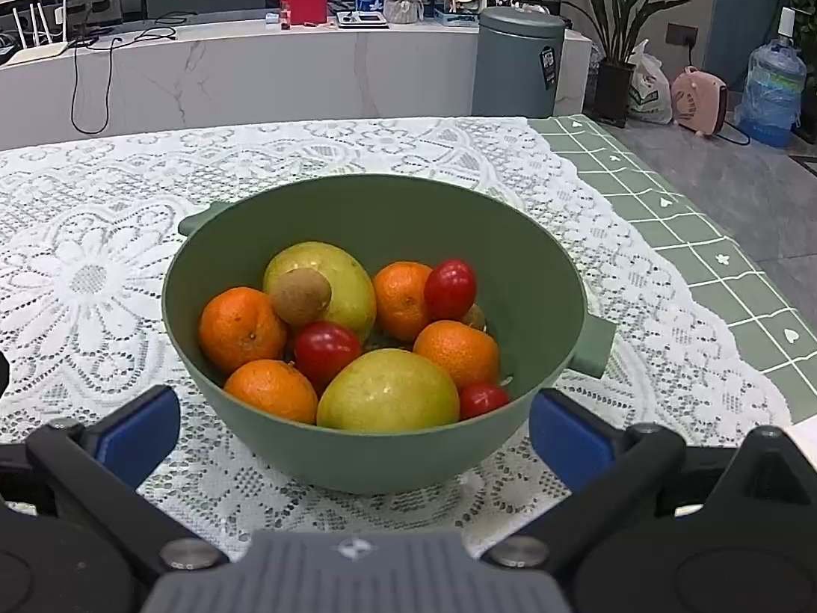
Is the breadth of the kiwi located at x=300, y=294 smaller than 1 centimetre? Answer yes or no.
no

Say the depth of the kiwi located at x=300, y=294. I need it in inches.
10.4 inches

